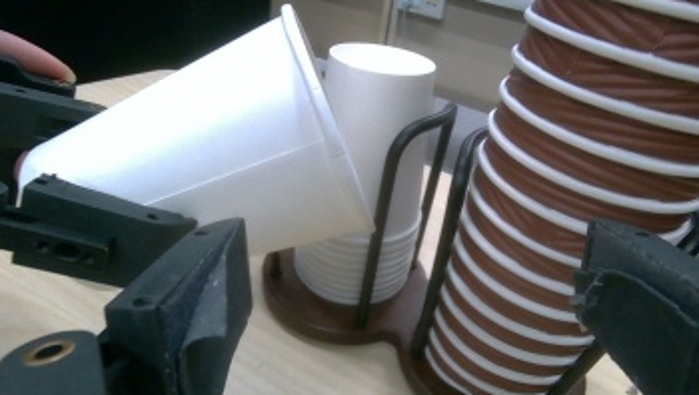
**From where the camera is, is point column 450, row 210 the more distant one compared to point column 180, row 386? (yes/no)**
yes

**For this image, determine the depth of point column 534, row 138. No need to be exact.**
15cm

**Guess how far point column 202, row 294 is from the lens. No need to be exact.**
7cm

**How far does point column 510, row 214 lie from the point of view of this shot? No need to be exact.**
16cm

